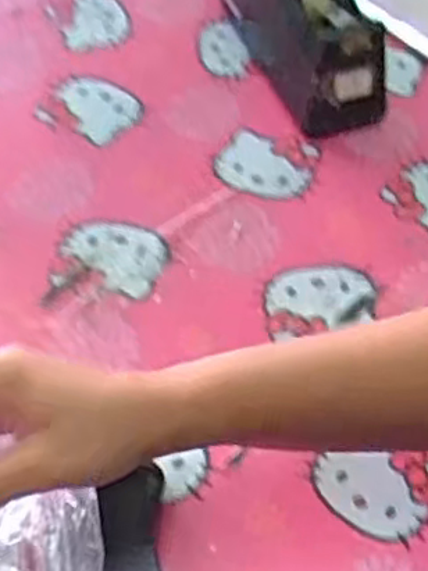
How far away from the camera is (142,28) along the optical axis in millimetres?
802

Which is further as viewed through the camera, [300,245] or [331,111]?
[331,111]

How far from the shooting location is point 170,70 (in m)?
0.754

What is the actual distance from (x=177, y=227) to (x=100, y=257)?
0.064 m

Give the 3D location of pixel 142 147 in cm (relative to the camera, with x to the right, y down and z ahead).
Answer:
(-5.7, -11.1, 69.5)

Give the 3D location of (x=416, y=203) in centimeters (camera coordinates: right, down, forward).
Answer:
(16.3, -6.5, 65.9)

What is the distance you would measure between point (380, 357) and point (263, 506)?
170 mm

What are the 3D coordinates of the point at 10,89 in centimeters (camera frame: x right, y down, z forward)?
(-17.1, -16.4, 74.0)

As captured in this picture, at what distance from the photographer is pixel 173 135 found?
70.0 centimetres

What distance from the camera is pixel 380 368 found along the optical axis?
1.243 ft

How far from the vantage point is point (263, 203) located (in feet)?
2.181

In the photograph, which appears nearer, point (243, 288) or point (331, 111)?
point (243, 288)

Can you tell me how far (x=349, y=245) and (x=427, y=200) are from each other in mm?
85

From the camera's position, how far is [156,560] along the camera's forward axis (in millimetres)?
478

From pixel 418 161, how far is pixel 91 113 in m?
0.279

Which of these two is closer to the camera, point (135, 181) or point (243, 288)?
point (243, 288)

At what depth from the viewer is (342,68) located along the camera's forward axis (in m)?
0.656

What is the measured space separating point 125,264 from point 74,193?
0.083 meters

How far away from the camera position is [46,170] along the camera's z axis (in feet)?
2.249

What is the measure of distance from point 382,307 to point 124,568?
26.2 centimetres

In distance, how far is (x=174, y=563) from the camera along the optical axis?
478 mm
